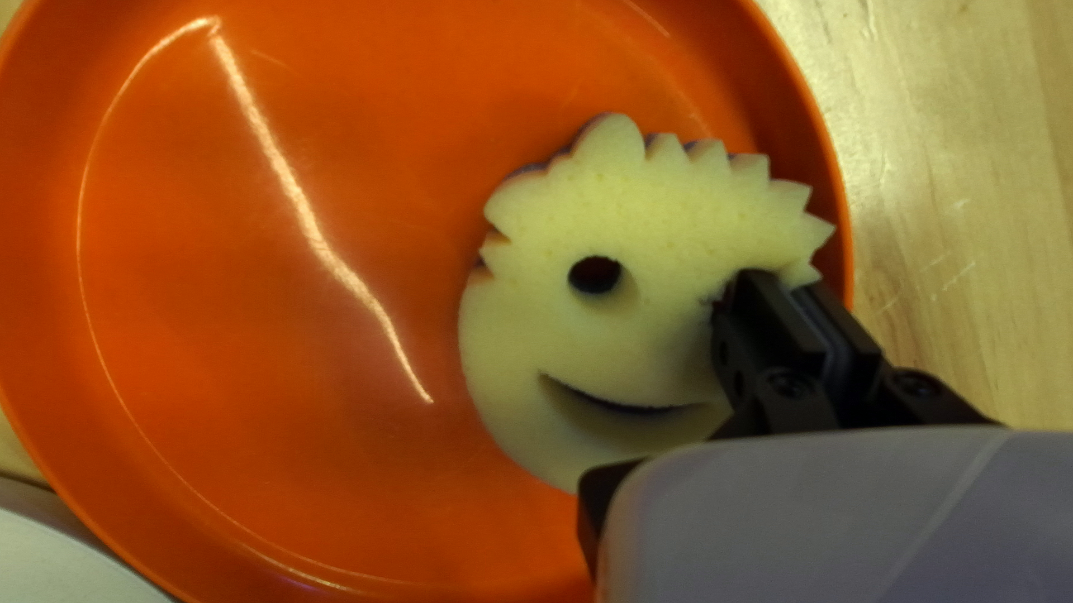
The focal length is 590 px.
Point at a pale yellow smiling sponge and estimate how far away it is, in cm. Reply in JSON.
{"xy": [587, 363], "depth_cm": 16.0}
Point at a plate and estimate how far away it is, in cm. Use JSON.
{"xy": [262, 147], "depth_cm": 17.4}
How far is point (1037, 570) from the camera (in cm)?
6.1
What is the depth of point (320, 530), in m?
0.221
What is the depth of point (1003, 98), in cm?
17.4
